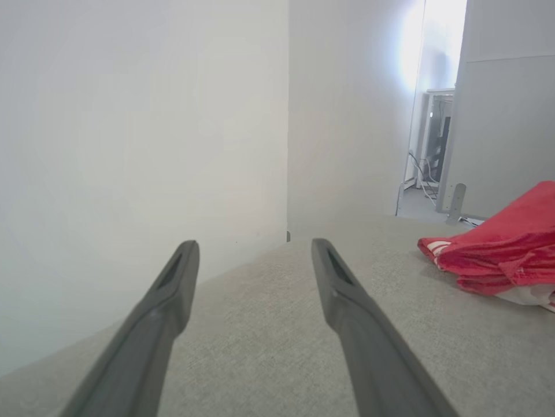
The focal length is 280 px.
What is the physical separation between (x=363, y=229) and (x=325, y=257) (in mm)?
432

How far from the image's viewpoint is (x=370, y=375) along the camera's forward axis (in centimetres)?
6.1

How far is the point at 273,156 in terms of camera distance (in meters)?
0.639

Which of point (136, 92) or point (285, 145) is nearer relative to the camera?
point (136, 92)

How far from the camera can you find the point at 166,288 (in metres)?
0.077

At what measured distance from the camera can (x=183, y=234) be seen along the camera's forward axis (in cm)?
48.5

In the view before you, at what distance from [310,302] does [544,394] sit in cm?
18.0

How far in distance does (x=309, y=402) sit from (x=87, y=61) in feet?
1.391

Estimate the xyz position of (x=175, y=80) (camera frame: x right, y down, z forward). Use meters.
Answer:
(-0.154, -0.194, 0.425)

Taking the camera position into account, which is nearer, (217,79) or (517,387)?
(517,387)

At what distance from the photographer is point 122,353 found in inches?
2.29

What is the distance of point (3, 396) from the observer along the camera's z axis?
0.171 meters

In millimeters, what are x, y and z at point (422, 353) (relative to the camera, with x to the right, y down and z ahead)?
(113, 112, 217)

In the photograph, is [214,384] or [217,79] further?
[217,79]

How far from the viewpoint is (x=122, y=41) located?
1.171 ft

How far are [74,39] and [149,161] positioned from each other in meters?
0.170

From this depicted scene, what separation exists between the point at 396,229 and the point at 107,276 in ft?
1.563

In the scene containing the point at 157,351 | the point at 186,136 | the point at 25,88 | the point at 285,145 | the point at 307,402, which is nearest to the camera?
the point at 157,351

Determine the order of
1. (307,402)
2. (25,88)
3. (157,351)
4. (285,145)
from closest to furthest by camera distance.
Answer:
1. (157,351)
2. (307,402)
3. (25,88)
4. (285,145)

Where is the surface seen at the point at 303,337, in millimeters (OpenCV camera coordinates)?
(22, 106, 228)

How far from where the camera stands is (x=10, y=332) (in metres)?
0.309

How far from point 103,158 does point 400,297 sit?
0.402 metres

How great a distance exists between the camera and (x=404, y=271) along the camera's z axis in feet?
1.132
